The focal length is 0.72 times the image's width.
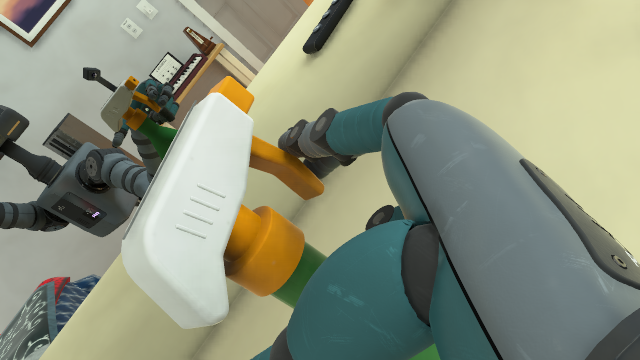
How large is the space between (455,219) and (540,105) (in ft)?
1.08

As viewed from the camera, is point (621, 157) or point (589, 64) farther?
point (589, 64)

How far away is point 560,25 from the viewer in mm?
419

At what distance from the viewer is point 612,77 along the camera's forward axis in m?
0.34

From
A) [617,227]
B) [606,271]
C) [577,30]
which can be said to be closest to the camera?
[606,271]

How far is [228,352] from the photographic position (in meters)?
0.50

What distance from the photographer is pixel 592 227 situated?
3.60 inches

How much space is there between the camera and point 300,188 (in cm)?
22.0

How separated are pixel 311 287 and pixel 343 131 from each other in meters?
0.07

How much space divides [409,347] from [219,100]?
0.411ft

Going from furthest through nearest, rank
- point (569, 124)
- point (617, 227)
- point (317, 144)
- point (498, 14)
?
1. point (498, 14)
2. point (569, 124)
3. point (617, 227)
4. point (317, 144)

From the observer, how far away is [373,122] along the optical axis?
0.15 metres

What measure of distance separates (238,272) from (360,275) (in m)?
0.09

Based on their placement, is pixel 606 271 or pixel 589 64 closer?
pixel 606 271

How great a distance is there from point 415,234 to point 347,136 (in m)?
0.07

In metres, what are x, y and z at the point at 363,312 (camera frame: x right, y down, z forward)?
(0.009, 0.028, 0.099)

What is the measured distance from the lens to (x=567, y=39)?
401 millimetres

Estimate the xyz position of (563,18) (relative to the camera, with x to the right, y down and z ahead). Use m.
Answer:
(0.220, -0.146, 0.421)

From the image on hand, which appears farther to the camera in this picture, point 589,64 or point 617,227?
point 589,64

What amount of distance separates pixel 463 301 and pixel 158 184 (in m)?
0.12

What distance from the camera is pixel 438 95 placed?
498 millimetres

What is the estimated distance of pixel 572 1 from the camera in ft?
1.40

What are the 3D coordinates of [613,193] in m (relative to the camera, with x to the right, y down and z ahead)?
(0.180, 0.008, 0.287)
